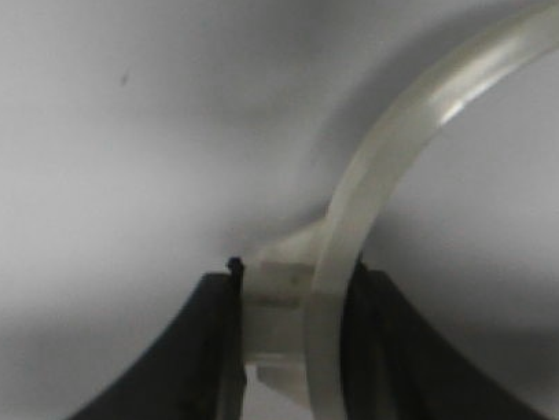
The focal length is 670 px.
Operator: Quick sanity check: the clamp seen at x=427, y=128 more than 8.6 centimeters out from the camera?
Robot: Yes.
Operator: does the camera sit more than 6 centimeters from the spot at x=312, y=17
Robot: Yes.
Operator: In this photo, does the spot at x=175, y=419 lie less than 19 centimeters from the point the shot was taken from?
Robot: Yes.
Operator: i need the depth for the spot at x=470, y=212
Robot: Approximately 14.6 centimeters.
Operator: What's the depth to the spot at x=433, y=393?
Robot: Approximately 8.1 centimeters.
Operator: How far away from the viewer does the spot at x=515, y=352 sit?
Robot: Approximately 15.5 centimeters.
